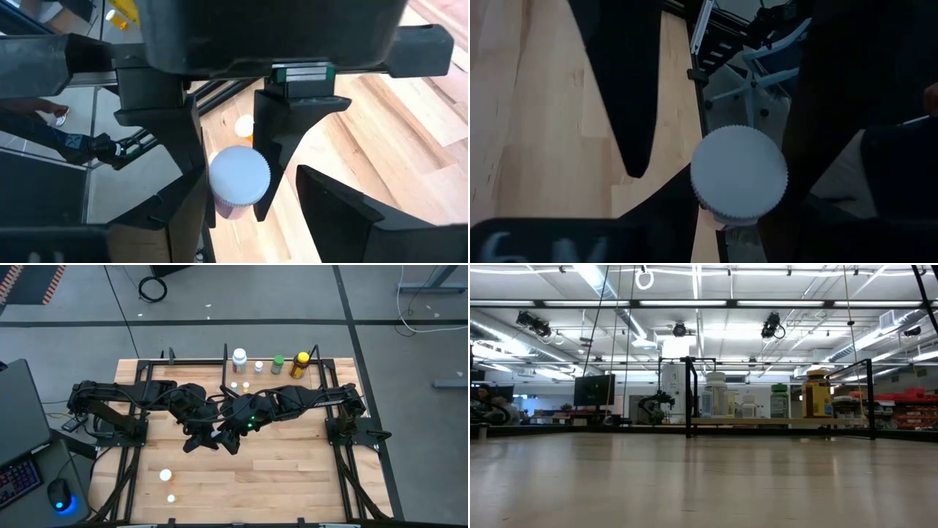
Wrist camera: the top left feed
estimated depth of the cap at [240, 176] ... 10.5 cm
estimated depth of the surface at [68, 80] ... 8.1 cm
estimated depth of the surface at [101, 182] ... 226.2 cm
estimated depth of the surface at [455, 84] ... 36.3 cm
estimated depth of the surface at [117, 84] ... 9.3 cm
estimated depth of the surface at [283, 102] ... 10.4 cm
